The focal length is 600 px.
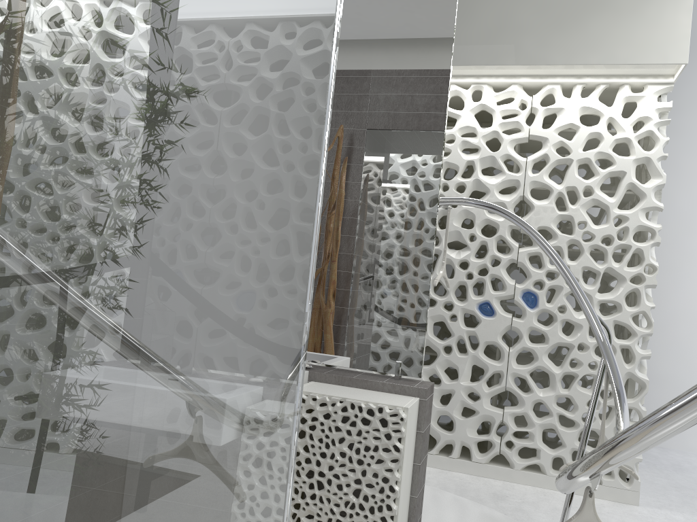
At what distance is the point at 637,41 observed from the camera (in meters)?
4.20

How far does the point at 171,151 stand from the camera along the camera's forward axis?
63cm

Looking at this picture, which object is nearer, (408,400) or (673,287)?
(408,400)

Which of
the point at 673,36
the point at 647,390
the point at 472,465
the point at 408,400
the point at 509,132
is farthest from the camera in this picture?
the point at 509,132

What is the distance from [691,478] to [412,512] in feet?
13.1

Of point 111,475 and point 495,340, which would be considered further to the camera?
point 495,340

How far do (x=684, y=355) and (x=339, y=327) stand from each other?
5.13 m

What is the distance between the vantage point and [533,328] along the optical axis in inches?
184

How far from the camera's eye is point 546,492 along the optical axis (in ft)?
14.7

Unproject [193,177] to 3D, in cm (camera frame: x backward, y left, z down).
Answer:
(-67, 17, -9)

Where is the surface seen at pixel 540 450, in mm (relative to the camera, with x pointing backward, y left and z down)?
(-4585, -1461, 1440)

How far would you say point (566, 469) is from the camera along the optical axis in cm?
163

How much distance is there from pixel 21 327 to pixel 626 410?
2969mm

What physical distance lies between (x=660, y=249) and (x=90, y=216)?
6.96 m

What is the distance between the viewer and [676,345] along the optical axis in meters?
6.39

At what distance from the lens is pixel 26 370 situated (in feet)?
1.55

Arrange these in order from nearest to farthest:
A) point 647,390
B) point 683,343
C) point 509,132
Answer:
point 647,390
point 509,132
point 683,343

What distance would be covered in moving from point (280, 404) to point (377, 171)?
6.23 ft

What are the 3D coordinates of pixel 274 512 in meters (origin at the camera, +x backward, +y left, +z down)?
(-1.00, 0.12, 0.42)

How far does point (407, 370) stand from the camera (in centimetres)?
266

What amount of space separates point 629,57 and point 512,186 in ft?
4.02

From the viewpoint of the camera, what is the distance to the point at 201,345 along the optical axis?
72cm

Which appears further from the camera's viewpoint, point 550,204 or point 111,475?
point 550,204
